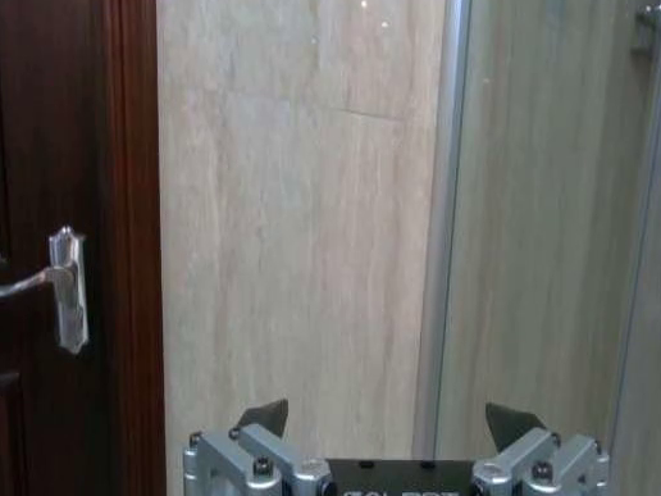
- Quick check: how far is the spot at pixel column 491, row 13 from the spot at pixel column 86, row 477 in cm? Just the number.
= 92.0
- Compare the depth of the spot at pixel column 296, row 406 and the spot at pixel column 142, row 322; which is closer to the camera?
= spot at pixel column 142, row 322
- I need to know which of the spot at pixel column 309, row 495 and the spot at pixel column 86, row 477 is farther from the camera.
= spot at pixel column 86, row 477
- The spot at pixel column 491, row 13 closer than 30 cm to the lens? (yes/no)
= no
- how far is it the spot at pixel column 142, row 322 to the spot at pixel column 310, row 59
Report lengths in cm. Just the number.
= 40.0
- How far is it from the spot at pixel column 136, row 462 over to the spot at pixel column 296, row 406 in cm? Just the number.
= 25.8
